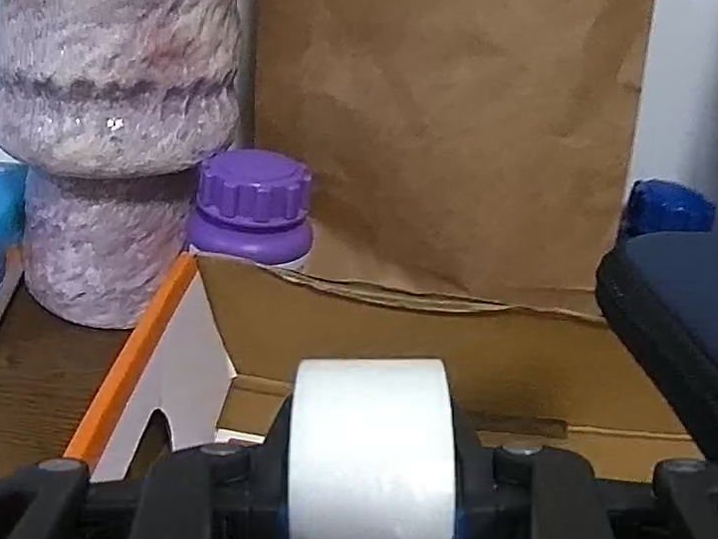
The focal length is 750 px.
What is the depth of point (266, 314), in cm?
33.7
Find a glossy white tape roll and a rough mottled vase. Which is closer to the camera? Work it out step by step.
Glossy white tape roll: pixel (369, 424), depth: about 10.3 cm
Rough mottled vase: pixel (116, 56), depth: about 30.6 cm
Comparison: 10.3 < 30.6
Closer to the camera: glossy white tape roll
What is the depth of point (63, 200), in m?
0.35
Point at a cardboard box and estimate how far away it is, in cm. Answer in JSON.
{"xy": [215, 353], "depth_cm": 33.2}
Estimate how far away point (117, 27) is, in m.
0.30
